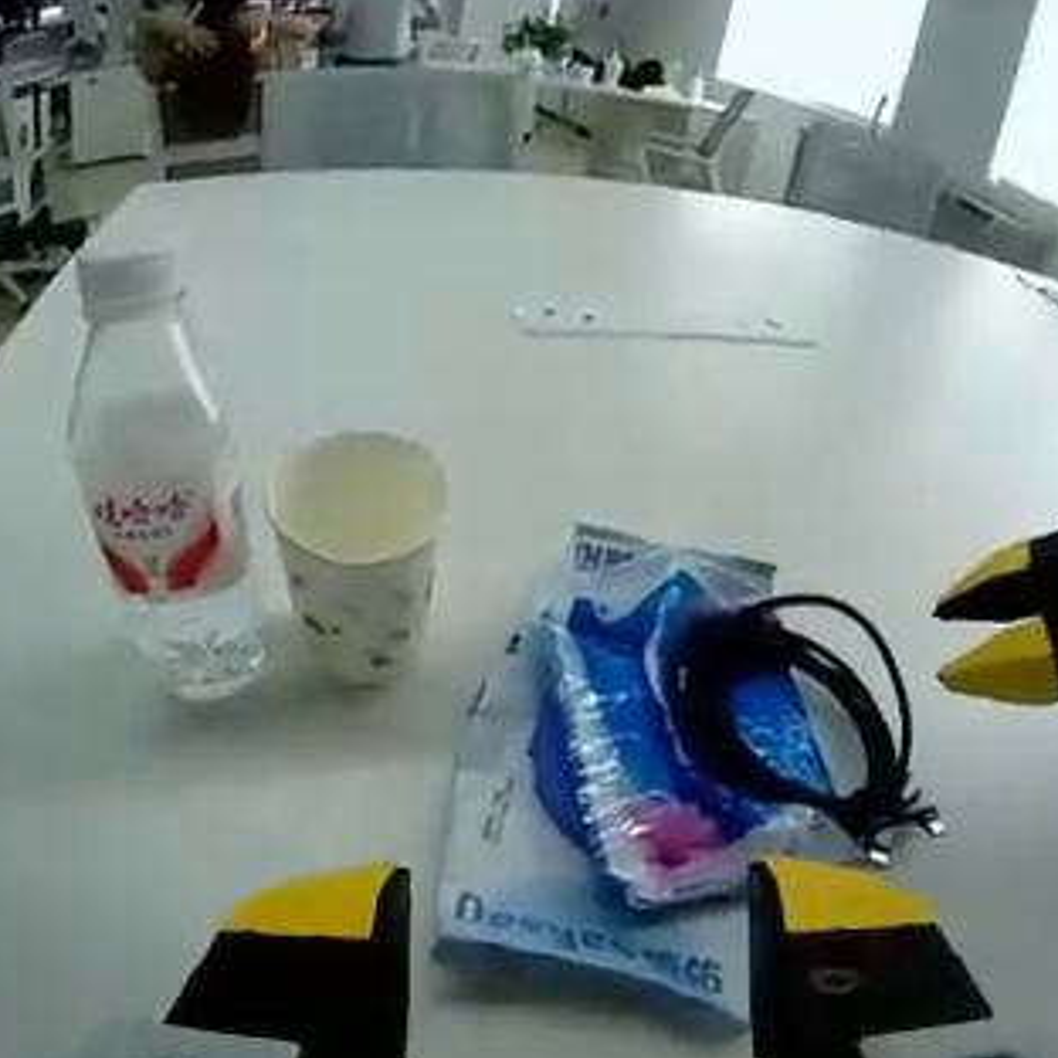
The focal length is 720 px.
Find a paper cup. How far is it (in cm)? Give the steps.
Position in the image: (361, 496)
Endpoints: (356, 432), (356, 683)
Span in pixels = 683 - 432 = 251 px
Real span ≈ 9.6 cm
Depth = focal length · real span / span in pixels = 720 · 9.6 / 251 = 27.5 cm
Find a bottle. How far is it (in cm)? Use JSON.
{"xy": [147, 428], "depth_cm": 17.5}
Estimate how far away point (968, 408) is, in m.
0.610
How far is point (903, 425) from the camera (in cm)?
54.5
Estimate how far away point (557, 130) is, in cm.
464.8
